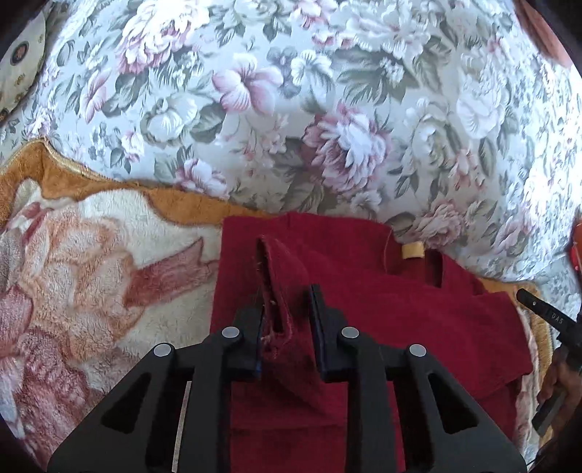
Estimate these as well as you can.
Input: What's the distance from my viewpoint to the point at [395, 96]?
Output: 16.7cm
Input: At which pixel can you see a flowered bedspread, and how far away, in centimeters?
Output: [327, 109], 17.6cm
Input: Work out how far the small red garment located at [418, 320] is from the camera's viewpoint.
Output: 16.0cm
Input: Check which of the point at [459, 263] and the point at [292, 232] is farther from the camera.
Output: The point at [459, 263]
